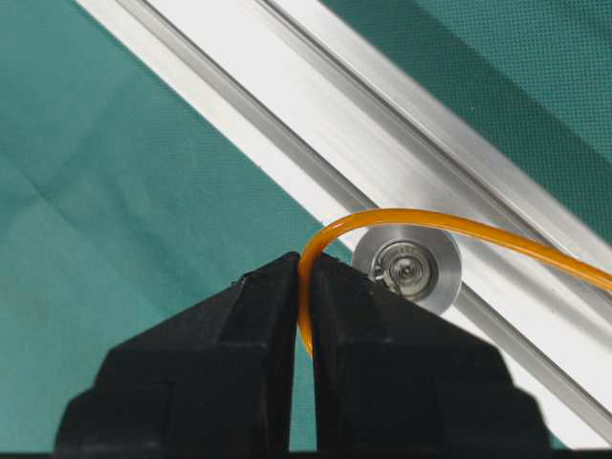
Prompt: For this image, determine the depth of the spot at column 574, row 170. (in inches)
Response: It's about 8.9 inches away.

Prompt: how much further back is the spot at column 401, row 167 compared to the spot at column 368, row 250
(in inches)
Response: 1.2 inches behind.

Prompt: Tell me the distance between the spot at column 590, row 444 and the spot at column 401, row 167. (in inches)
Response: About 4.4 inches apart.

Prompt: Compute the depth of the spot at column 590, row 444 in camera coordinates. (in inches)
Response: Around 8.2 inches.

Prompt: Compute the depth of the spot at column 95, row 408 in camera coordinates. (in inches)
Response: Close to 2.7 inches.

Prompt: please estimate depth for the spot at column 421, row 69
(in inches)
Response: Its depth is about 9.3 inches.

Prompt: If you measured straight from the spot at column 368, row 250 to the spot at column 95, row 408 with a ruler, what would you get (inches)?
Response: roughly 4.6 inches

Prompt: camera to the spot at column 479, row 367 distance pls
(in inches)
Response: Roughly 3.0 inches.

